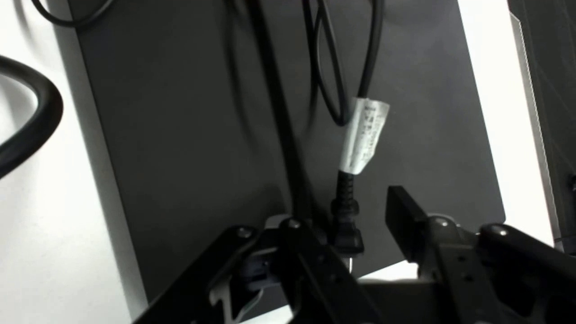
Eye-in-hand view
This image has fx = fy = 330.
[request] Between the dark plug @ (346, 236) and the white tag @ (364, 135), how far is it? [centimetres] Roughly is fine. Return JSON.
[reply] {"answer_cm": 5}
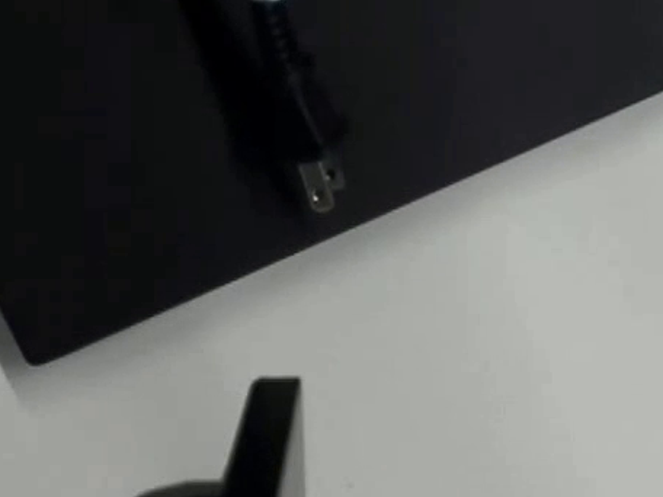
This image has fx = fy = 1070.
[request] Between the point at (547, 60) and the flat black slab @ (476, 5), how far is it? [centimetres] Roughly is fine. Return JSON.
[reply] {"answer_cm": 3}
